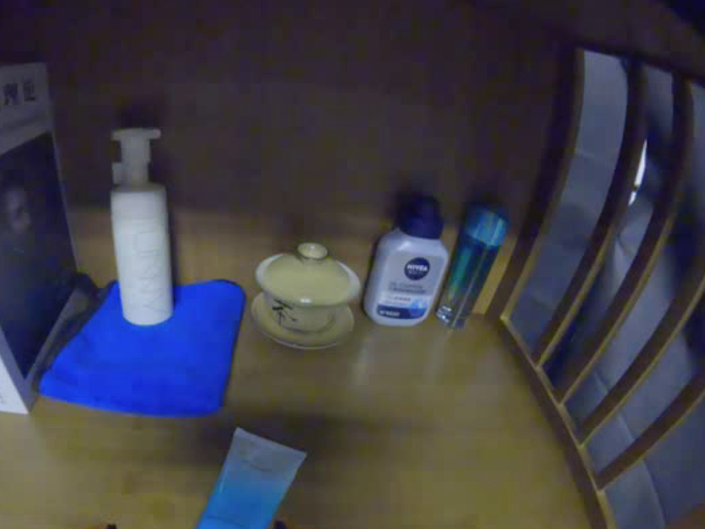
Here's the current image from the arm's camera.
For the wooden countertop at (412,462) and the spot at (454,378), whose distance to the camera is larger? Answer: It's the spot at (454,378).
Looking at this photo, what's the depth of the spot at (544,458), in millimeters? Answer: 294 millimeters from the camera.
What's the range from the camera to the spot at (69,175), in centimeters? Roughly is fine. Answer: I'd estimate 29 centimeters.
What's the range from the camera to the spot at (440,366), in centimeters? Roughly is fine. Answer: Estimated at 37 centimeters.
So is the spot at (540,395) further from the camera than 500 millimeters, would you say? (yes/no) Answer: no
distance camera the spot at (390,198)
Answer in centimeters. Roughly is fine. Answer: That's 38 centimeters.
